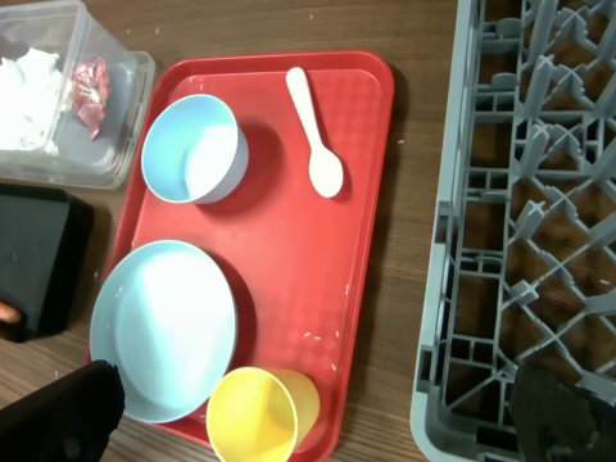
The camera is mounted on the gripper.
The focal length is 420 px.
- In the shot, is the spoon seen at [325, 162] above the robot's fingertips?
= yes
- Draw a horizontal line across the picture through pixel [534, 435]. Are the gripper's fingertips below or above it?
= above
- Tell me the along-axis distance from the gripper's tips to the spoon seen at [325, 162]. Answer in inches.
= 13
